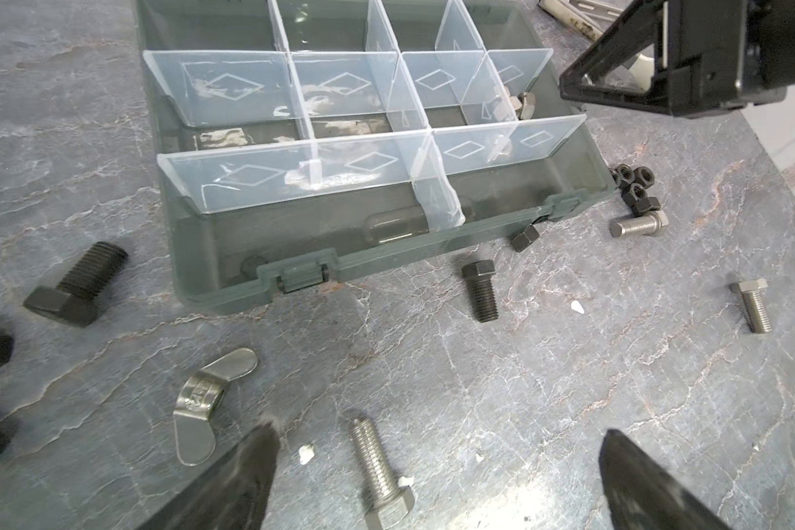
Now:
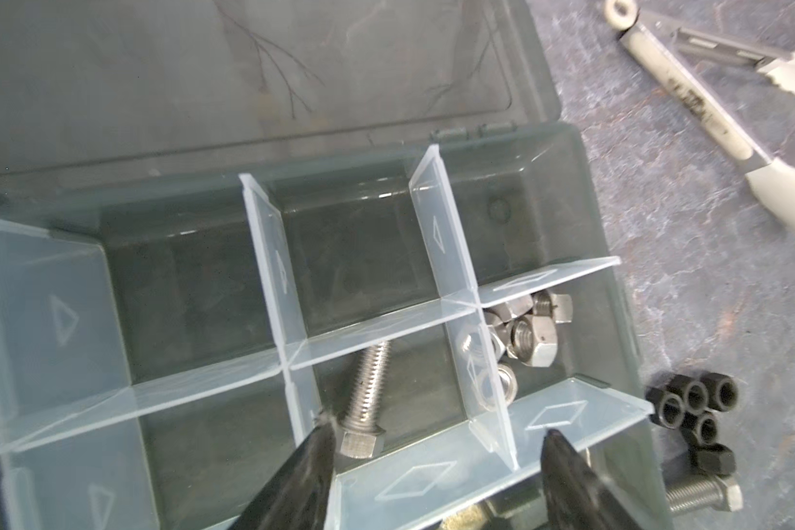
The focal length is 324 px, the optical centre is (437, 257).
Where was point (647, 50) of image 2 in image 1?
[555, 4]
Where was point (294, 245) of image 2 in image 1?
hidden
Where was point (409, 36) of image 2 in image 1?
out of view
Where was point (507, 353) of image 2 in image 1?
hidden
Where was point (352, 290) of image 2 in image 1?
hidden
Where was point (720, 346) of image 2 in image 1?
[638, 160]
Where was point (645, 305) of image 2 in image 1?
hidden
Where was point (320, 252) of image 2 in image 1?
hidden
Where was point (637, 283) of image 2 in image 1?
hidden
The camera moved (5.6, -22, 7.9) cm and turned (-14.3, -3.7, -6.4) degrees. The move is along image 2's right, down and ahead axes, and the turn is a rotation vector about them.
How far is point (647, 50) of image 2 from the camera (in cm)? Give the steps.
In image 1: (555, 4)
Lens distortion: small, but non-square pixels can throw off triangulation
Depth by eye ≈ 22.0 cm
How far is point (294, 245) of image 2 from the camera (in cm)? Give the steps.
In image 1: hidden, so can't triangulate
Depth by eye ≈ 16.1 cm
